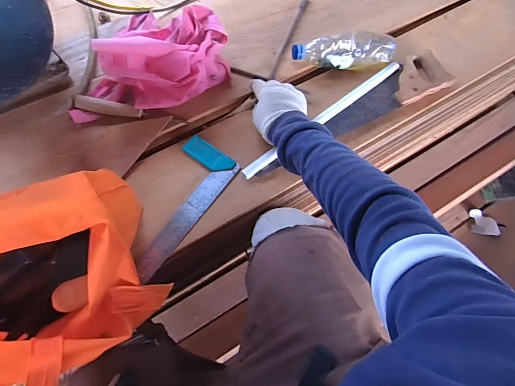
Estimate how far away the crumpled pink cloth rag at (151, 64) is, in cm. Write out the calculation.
Endpoints: (87, 94), (229, 68)
True size ~ 28.5 cm
Size in pixels = sqrt((229 - 87)**2 + (94 - 68)**2) = 144 px
Focal length ~ 330 px
Distance from the camera = focal length * true size / size in pixels = 330 * 28.5 / 144 = 65.3 cm
